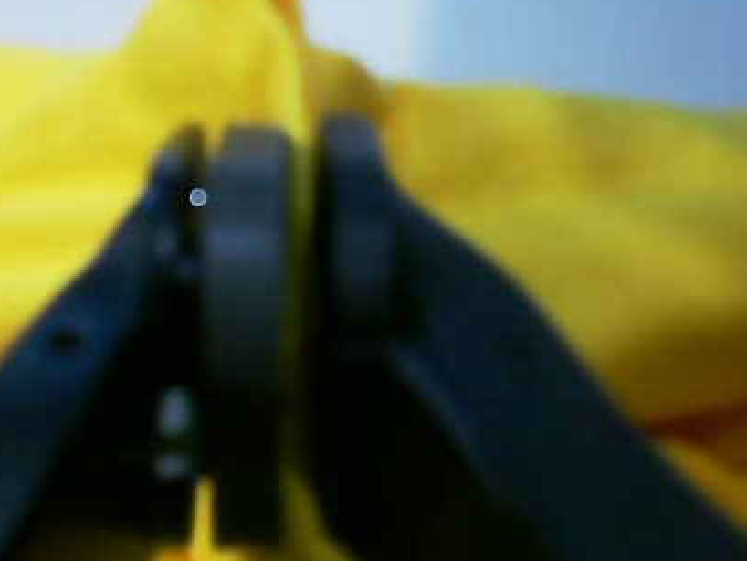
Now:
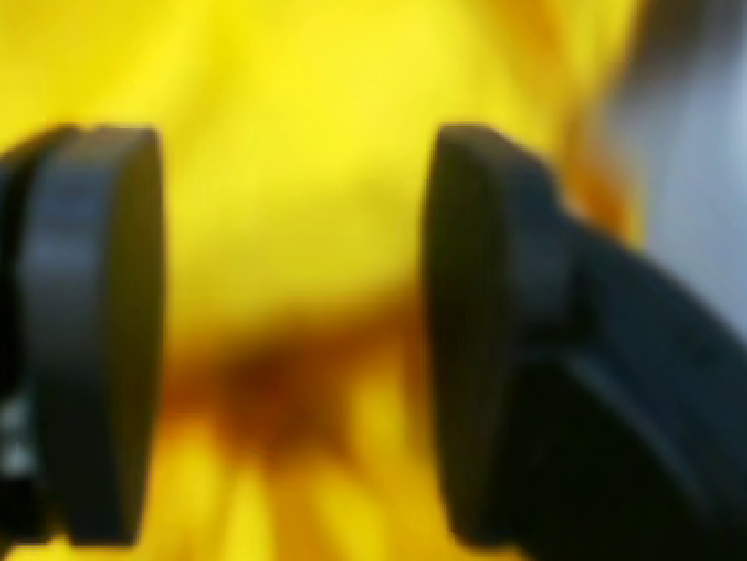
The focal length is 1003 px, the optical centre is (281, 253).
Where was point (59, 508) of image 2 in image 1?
on the gripper
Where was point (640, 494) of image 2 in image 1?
on the gripper
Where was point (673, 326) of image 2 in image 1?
on the gripper
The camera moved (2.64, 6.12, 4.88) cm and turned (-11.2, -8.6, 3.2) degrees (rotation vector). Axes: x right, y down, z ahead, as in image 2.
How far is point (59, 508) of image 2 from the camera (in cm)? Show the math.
In image 1: it moves with the camera, so can't triangulate
Depth ≈ 9.6 cm
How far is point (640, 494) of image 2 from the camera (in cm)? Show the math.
In image 1: it moves with the camera, so can't triangulate
Depth ≈ 7.3 cm
